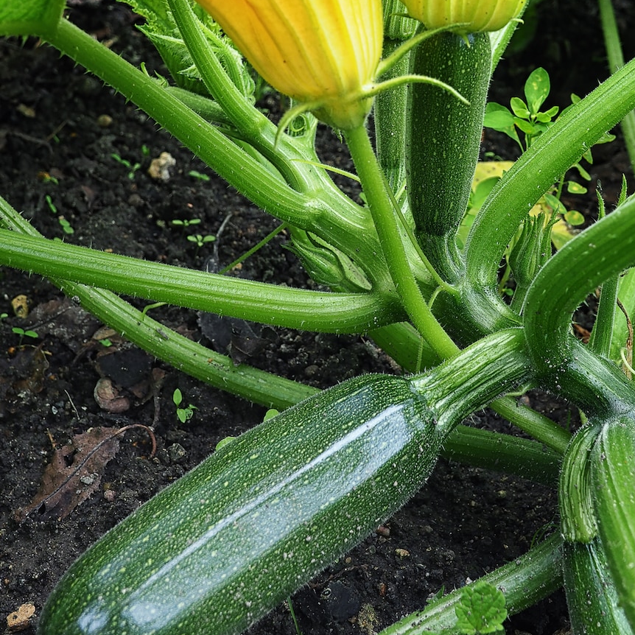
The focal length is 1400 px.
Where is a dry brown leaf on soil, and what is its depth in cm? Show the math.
Position in the image: (76, 471)
Endpoints: (17, 521), (141, 424)
Size in the image = √((141 - 17)² + (521 - 424)²) = 157 px
Actual size ≈ 7.0 cm
Depth = focal length · actual size / size in the image = 1400 · 7.0 / 157 = 62.4 cm
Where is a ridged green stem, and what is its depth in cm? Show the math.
Position in the image: (230, 156)
Endpoints: (54, 30), (420, 270)
Size in the image = √((420 - 54)² + (270 - 30)²) = 438 px
Actual size ≈ 17.6 cm
Depth = focal length · actual size / size in the image = 1400 · 17.6 / 438 = 56.3 cm
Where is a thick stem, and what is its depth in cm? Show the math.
Position in the image: (395, 241)
Endpoints: (352, 131), (441, 357)
Size in the image = √((441 - 352)² + (357 - 131)²) = 243 px
Actual size ≈ 9.2 cm
Depth = focal length · actual size / size in the image = 1400 · 9.2 / 243 = 53.0 cm
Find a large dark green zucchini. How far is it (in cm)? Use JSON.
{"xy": [256, 525], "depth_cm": 50.1}
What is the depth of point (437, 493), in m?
0.642
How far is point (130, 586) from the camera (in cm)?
49.1
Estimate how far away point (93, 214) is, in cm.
76.8
